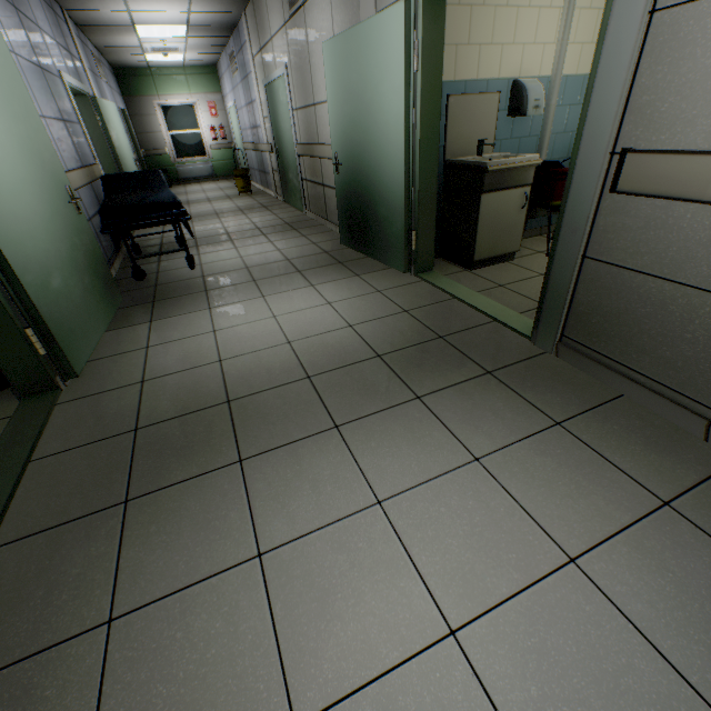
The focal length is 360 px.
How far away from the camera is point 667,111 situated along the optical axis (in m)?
1.45

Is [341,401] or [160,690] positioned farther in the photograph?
[341,401]

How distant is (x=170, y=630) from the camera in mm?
1149

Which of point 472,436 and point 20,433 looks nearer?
point 472,436

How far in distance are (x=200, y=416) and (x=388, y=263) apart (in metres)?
2.55

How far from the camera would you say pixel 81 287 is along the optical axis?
2.75m

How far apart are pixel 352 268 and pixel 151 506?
9.92ft

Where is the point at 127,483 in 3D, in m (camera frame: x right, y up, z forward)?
(-1.07, -0.60, 1.66)

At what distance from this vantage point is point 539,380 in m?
2.08

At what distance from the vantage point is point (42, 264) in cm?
230

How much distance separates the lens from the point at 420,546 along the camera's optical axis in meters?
1.32

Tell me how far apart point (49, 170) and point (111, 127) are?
17.0 feet

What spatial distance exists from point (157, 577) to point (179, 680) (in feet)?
1.17

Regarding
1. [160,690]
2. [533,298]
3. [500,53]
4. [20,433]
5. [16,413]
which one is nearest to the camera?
[160,690]

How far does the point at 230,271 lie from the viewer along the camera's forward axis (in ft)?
13.6

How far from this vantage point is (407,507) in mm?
1456

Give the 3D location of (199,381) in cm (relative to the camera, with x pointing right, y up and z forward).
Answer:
(-102, -17, 232)

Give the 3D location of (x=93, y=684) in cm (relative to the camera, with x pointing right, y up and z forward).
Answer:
(-77, -97, 105)

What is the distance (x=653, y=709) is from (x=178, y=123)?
15652 mm

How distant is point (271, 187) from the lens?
347 inches

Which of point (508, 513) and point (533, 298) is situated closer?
point (508, 513)

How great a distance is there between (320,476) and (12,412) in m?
2.03

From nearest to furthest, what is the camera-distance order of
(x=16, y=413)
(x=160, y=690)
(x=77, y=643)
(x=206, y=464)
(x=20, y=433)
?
1. (x=160, y=690)
2. (x=77, y=643)
3. (x=206, y=464)
4. (x=20, y=433)
5. (x=16, y=413)
